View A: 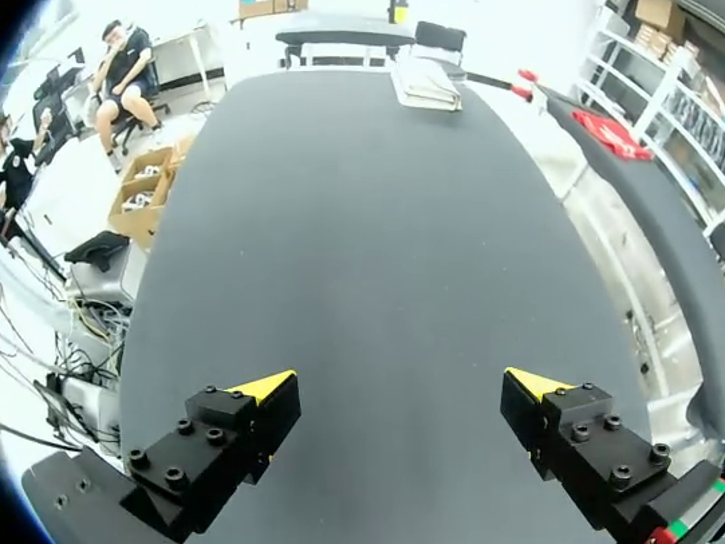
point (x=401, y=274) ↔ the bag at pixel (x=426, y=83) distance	18.6 inches
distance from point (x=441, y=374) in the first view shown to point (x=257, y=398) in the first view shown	8.7 inches
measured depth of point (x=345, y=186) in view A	15.4 inches
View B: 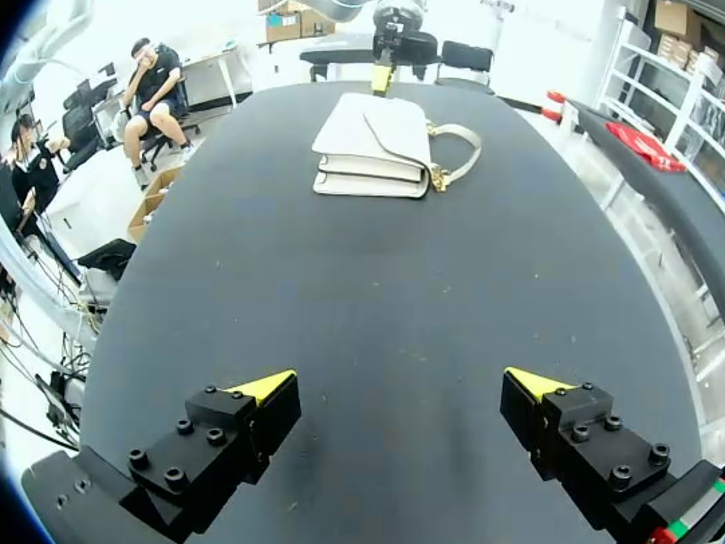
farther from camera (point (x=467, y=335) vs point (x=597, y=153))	Point (x=597, y=153)
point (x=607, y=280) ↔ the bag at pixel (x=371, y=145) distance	12.8 inches
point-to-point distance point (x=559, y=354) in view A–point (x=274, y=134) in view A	22.2 inches
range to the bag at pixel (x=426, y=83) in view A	20.4 inches
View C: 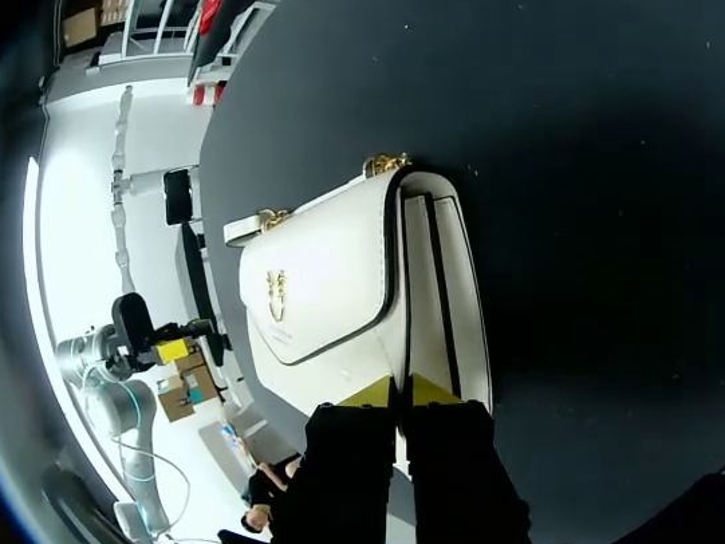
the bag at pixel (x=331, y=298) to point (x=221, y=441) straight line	130.2 inches
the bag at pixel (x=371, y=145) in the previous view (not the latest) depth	11.5 inches
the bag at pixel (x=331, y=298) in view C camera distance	4.9 inches
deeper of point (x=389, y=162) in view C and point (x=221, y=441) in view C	Point (x=221, y=441) in view C
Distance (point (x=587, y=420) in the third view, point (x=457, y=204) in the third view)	5.0 inches
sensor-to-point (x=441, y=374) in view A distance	10.4 inches
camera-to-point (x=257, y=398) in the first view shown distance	3.3 inches
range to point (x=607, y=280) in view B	9.7 inches
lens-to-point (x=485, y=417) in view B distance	6.9 inches
